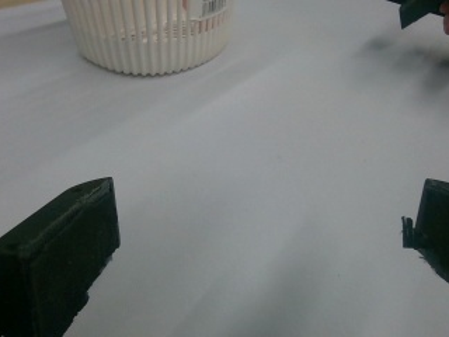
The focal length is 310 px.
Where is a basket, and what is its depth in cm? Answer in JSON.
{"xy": [149, 35], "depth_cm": 22.9}
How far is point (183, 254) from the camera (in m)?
0.157
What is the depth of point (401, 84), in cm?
31.2
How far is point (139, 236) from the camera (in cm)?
16.1
